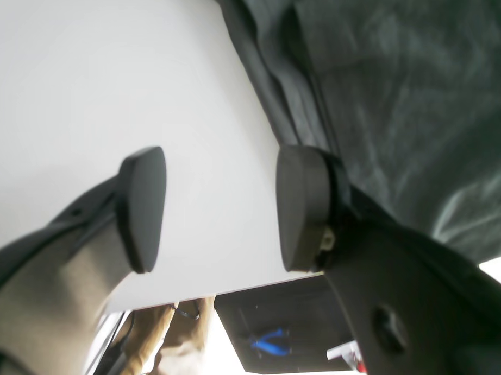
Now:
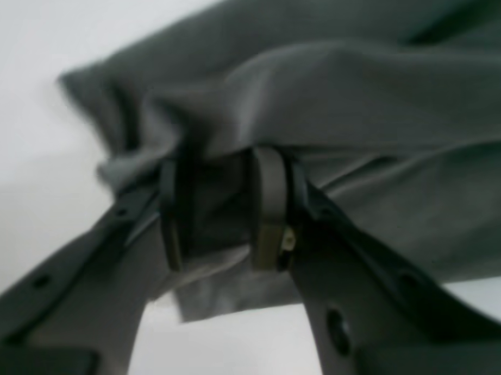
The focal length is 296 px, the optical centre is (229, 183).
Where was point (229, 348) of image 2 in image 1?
[248, 197]
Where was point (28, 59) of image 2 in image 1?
out of view
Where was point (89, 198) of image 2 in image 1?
[126, 45]
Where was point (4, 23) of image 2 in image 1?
out of view
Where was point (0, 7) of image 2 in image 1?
out of view
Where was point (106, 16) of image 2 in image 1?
out of view
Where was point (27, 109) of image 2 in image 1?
out of view
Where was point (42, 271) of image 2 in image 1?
on the gripper
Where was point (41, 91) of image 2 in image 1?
out of view
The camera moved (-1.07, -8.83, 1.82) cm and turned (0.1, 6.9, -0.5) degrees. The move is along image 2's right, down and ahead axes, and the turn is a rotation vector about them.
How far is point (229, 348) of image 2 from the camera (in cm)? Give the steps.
Match in image 1: (248, 197)
Lens distortion: small
Without the rotation = (248, 197) rotated by (-0.1, -6.9, 0.5) degrees = (212, 198)
Shift in y = 198 - 348 = -150 px
Pixels from centre = 198 - 183 = 15 px
Depth = (focal length * move down - pixels from centre * move ahead) / shift = (296 * (-8.83) - 15 * 1.82) / (-150) = (-2613.68 - 27.3) / (-150) = -2640.98 / (-150) = 17.6 cm
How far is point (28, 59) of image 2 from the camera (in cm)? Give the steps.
Match in image 1: out of view, so can't triangulate
Estimated depth: about 12.2 cm
